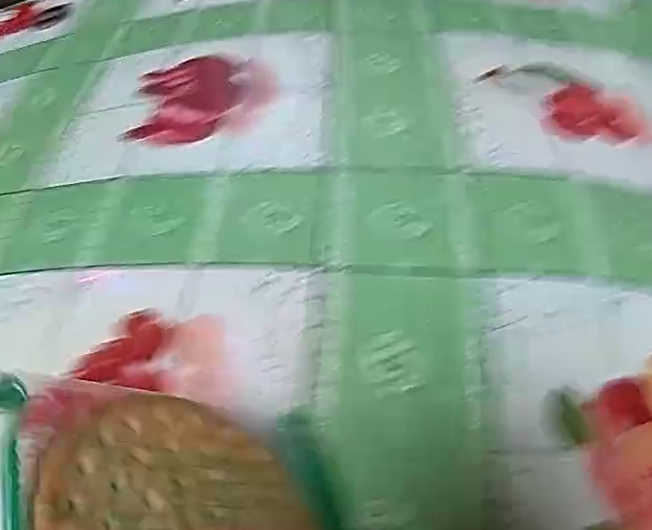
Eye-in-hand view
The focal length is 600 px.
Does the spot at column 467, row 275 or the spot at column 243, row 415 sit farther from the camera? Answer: the spot at column 467, row 275
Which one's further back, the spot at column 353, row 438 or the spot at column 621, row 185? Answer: the spot at column 621, row 185
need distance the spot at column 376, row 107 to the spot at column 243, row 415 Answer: about 17cm
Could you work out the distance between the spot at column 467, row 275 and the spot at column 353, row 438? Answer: about 8cm
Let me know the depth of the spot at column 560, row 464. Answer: about 16cm
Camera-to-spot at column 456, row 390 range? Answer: about 18cm
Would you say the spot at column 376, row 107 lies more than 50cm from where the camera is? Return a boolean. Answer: false
